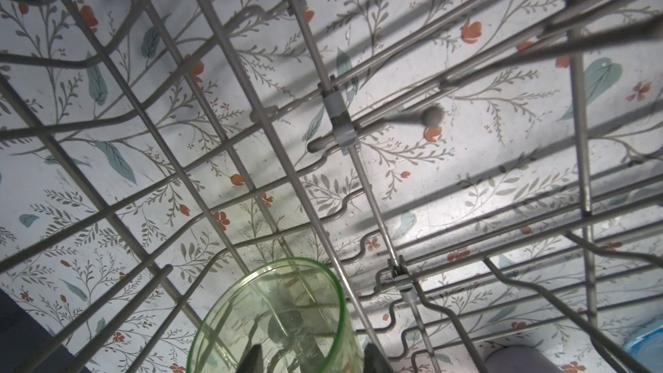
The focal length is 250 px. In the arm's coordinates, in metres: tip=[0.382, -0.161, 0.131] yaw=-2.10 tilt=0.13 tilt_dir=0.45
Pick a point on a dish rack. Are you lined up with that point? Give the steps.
Dish rack: at (404, 278)
Where the gripper would land: (327, 226)
Offset right in the picture: about 0.053 m
Offset up in the picture: about -0.013 m
Picture right, in the arm's axes = (cos(yaw), sin(yaw)) = (cos(-2.10), sin(-2.10)) = (-0.505, -0.863)
Picture up, in the arm's axes = (-sin(yaw), cos(yaw)) = (0.863, -0.505)
Move = offset right * picture right + offset up * picture up = 0.053 * (-0.505, -0.863) + (-0.013) * (0.863, -0.505) = (-0.038, -0.039) m
Target = tip + move = (0.382, -0.161) + (-0.038, -0.039) = (0.344, -0.200) m
Length of the move = sqrt((-0.038)^2 + (-0.039)^2) = 0.054 m
Lined up (within 0.02 m)? 0.054 >= 0.02, so no
